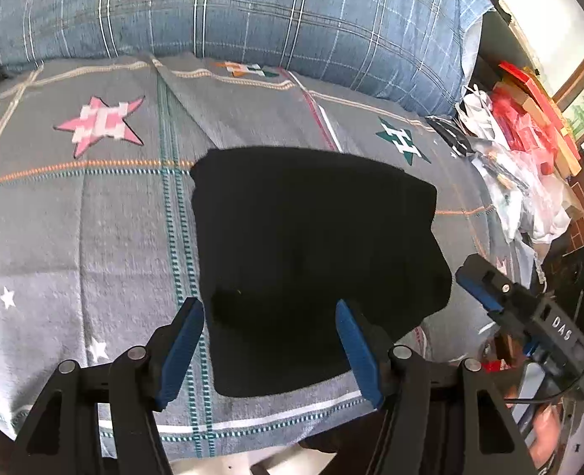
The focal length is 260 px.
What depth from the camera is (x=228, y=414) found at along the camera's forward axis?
0.147m

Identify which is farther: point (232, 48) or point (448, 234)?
point (232, 48)

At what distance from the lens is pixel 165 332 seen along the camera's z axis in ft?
0.260

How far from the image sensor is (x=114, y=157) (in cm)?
17.2

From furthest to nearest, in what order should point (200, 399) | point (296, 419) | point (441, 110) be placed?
point (441, 110) → point (296, 419) → point (200, 399)

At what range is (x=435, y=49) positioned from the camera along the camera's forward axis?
39.4 centimetres

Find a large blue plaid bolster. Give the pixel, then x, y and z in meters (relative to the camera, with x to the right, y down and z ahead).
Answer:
(282, 15), at (-0.006, -0.355, 0.300)

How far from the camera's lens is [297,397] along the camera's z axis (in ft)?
0.557

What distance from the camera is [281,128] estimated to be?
0.254m

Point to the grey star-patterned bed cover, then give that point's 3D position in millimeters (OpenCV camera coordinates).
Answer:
(72,233), at (-155, -3, 135)

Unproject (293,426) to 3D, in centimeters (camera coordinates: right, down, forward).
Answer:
(0.4, 14.9, 16.5)

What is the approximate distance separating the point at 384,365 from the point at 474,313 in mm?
307

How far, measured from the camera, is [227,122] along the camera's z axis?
22.9 centimetres

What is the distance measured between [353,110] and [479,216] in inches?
10.68

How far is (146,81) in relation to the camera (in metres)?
0.227

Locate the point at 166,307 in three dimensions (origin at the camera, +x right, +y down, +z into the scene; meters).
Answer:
(-0.079, 0.045, 0.146)

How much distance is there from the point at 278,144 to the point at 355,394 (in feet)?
0.788

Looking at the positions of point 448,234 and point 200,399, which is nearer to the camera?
point 200,399

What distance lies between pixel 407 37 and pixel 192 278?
1.849 feet
